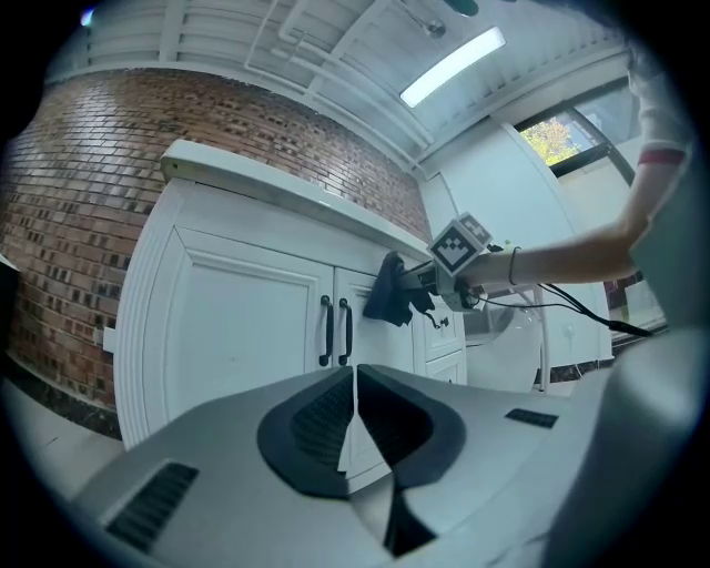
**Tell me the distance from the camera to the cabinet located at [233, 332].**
roughly 8.2 inches

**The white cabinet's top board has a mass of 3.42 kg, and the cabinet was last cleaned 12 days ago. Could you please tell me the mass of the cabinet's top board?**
It is 3.42 kg.

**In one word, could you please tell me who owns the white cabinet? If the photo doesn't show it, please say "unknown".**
Unknown

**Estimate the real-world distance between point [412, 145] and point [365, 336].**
roughly 109.0 inches

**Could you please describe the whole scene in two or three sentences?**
A white cabinet with panelled doors and black handles stands in front of a brick wall, under a white ceiling with pipes and a bright light. A person's arm reaches in from the right, with a device bearing black-and-white square markers that is holding a dark cloth near the cabinet. The jaws of a grey and black gripper fill the bottom of the view.

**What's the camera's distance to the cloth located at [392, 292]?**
roughly 13.8 inches

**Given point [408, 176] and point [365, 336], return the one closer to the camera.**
point [365, 336]

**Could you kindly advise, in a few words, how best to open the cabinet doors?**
Grip the black handles and pull gently.

